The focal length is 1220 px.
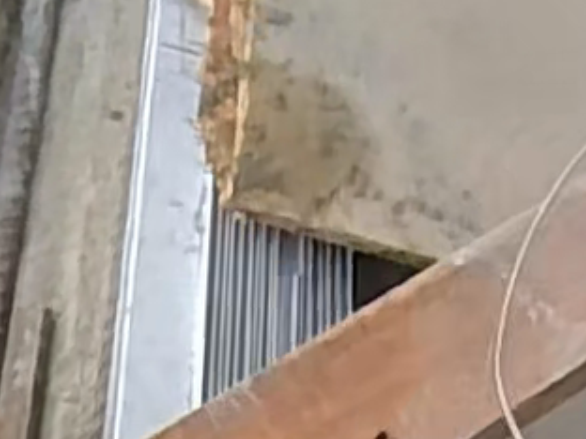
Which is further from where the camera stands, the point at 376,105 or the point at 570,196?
the point at 376,105

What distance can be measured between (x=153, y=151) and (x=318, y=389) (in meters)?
0.161

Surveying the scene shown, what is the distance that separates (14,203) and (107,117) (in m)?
0.075

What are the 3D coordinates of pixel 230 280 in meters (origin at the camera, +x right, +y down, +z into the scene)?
(-0.027, 0.026, 0.537)

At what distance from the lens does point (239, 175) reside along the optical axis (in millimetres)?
533

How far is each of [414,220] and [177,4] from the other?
0.521 feet

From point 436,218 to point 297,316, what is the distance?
0.079m

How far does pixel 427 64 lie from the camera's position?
23.83 inches

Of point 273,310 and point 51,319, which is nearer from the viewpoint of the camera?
point 273,310

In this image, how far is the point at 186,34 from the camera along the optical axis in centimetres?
58.0

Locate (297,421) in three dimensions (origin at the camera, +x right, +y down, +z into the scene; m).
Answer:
(0.002, 0.073, 0.448)

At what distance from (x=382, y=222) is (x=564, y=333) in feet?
0.388

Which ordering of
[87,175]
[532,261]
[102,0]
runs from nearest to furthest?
1. [532,261]
2. [87,175]
3. [102,0]

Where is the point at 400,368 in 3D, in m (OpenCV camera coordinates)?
(0.040, 0.055, 0.455)

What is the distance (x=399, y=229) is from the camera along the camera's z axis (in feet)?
1.802

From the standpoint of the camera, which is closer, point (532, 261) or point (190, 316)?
point (532, 261)

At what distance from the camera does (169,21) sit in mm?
589

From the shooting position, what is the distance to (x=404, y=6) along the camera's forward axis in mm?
618

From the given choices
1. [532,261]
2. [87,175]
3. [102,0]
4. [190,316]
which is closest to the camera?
[532,261]

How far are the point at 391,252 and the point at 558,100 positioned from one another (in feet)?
0.460

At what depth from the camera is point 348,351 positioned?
0.460 metres

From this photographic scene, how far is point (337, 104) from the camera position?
0.570 meters

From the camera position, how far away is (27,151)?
0.659m
